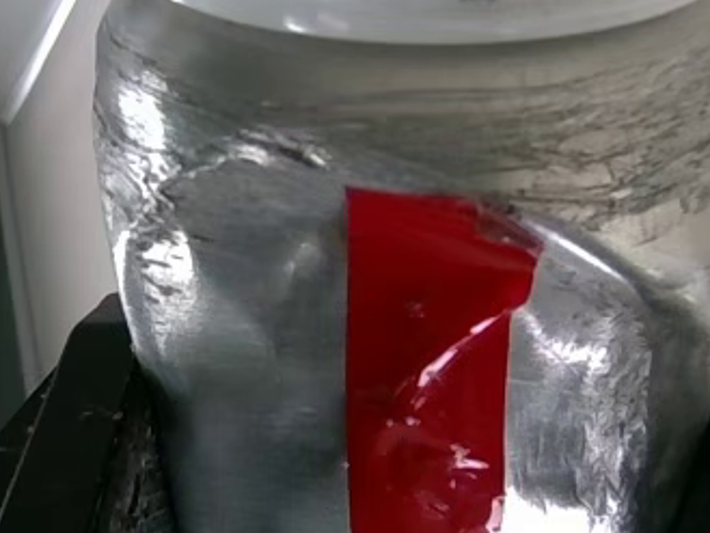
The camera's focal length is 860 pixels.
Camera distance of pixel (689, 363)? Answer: About 6.6 centimeters
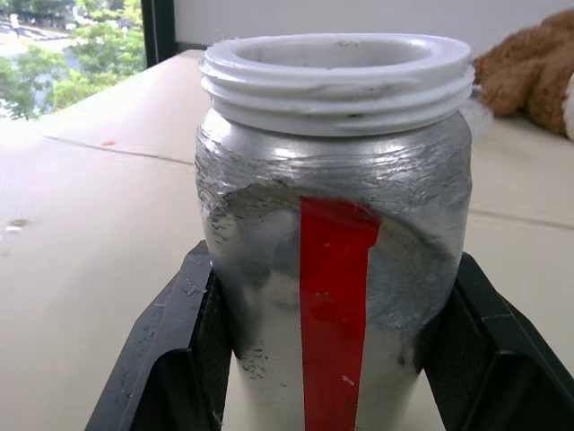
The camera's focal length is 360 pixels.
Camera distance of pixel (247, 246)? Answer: About 6.1 centimeters
